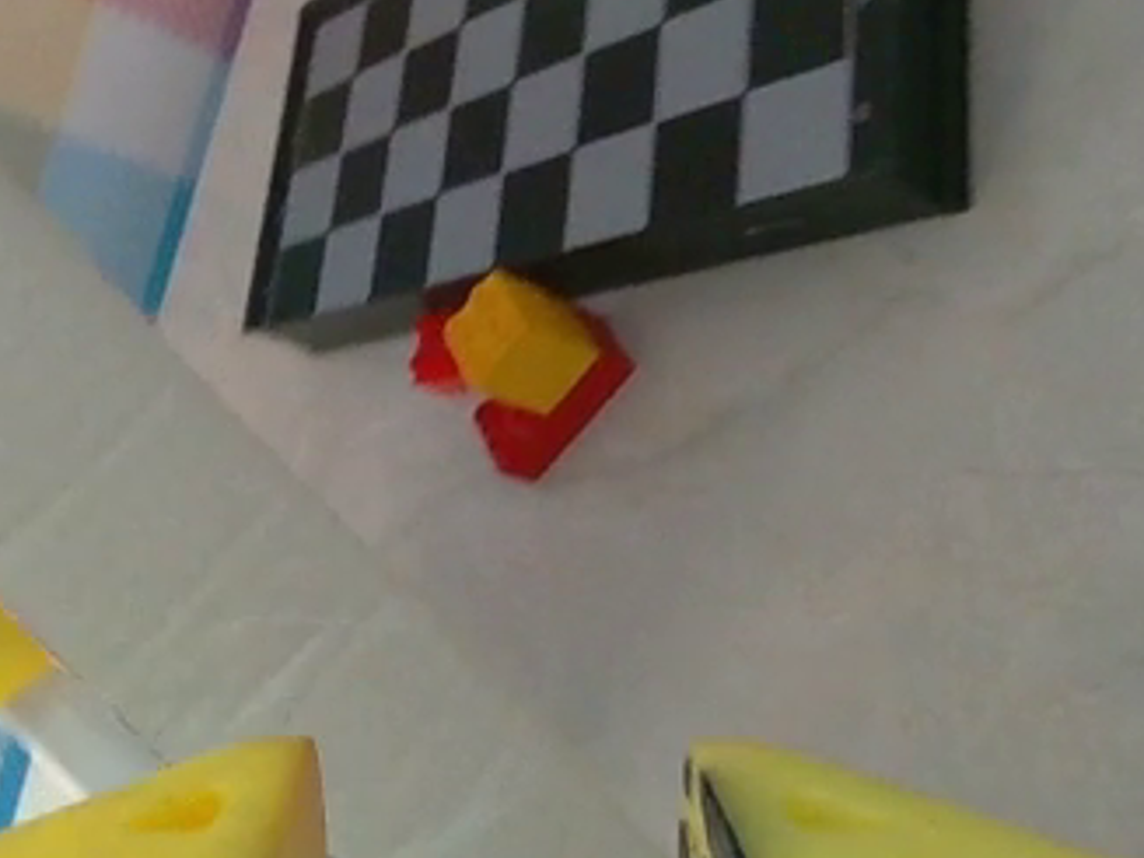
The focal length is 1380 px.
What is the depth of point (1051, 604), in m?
0.37
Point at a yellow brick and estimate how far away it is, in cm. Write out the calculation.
Position in the image: (519, 341)
Edge pixels: (465, 305), (570, 387)
Size in pixels = sqrt((570 - 465)^2 + (387 - 305)^2) = 133 px
Real size: about 4.9 cm
Distance = focal length * real size / size in pixels = 1380 * 4.9 / 133 = 50.8 cm
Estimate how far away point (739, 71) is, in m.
0.46
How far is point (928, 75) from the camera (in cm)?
42.0
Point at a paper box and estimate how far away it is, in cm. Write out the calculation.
Position in the image: (155, 548)
Edge pixels: (104, 695), (310, 495)
Size in pixels = sqrt((310 - 104)^2 + (695 - 495)^2) = 287 px
Real size: about 2.9 cm
Distance = focal length * real size / size in pixels = 1380 * 2.9 / 287 = 13.9 cm
